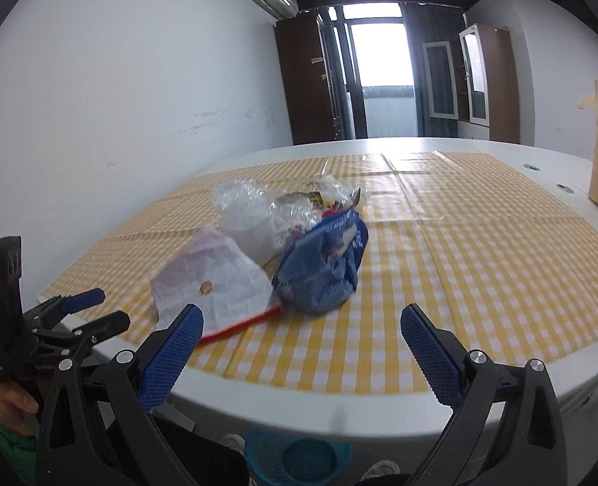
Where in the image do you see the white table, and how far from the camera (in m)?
(344, 410), 0.140 m

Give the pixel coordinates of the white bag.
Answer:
(215, 282)

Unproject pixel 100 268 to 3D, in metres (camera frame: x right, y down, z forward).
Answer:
(-0.415, 0.054, 0.388)

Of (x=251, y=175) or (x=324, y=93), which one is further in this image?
(x=324, y=93)

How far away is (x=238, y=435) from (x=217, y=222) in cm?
72.9

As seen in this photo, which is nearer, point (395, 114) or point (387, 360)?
point (387, 360)

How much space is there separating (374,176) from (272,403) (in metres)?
0.532

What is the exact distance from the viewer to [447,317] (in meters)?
0.187

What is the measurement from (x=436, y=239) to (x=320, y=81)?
92.89 inches

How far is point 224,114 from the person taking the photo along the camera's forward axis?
1.250 m

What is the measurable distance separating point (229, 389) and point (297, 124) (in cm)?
256.3

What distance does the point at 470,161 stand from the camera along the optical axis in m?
0.594

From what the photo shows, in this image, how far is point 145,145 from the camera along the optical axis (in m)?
0.748

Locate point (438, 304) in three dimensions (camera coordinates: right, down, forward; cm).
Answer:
(13.3, 6.0, 20.3)

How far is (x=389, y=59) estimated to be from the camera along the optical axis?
2.651m

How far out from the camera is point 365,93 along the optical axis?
3.058 m

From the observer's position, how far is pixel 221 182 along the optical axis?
76.1 cm

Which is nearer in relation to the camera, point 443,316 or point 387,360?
point 387,360

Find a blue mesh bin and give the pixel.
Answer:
(297,462)

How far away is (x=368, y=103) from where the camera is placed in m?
3.128
